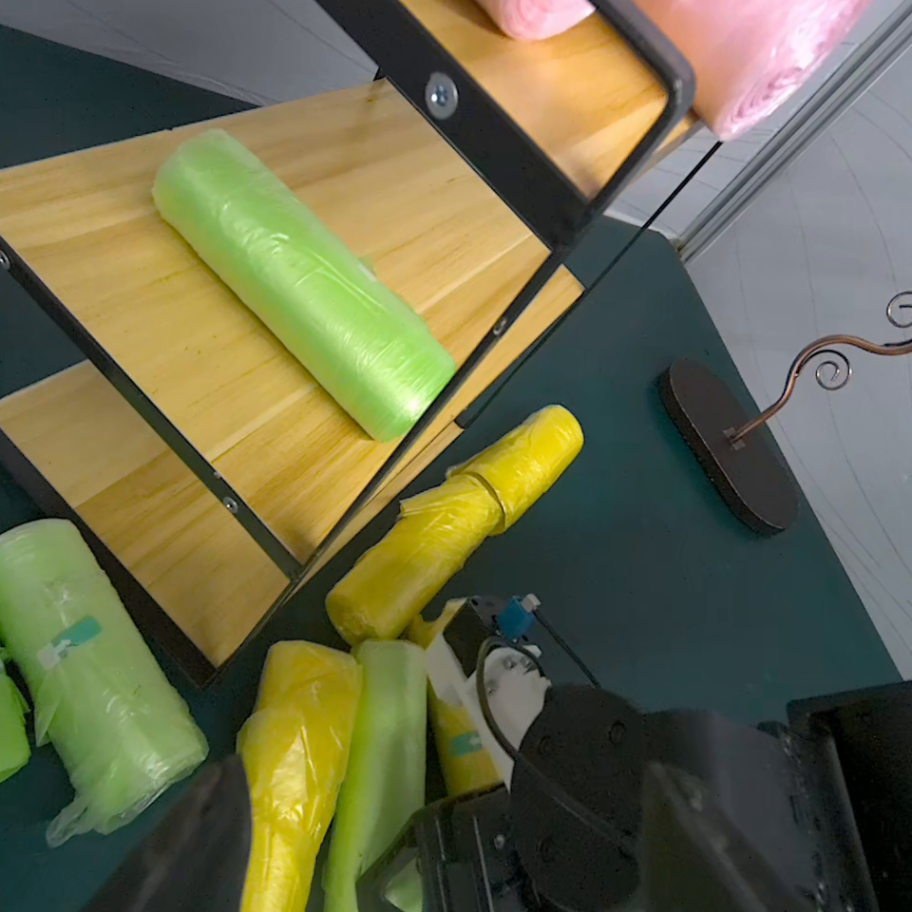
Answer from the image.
which way do i move the gripper sideways to line up with the lime green roll at 367,347?
a) right b) left
Answer: b)
Should the yellow roll at 297,731 go left or right if it is to be horizontally centred in this photo?
a) left b) right
Answer: b)
